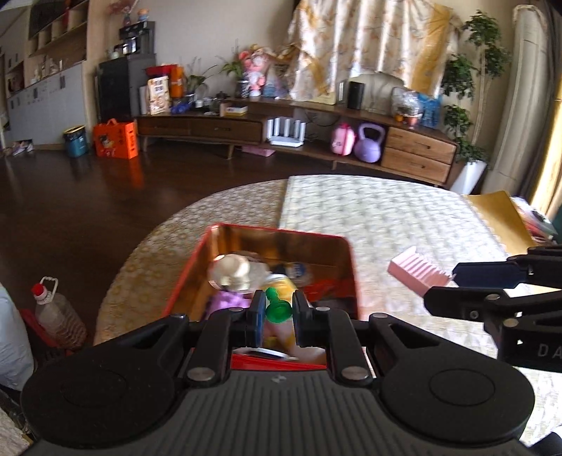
Estimate the camera's range to the long sideboard at [316, 136].
Answer: I'd say 1.95 m.
Depth of pixel [322, 58] from the viewer?
Answer: Approximately 1.52 m.
Is pixel [230, 49] nearer than 3 m to the camera or not?
Answer: yes
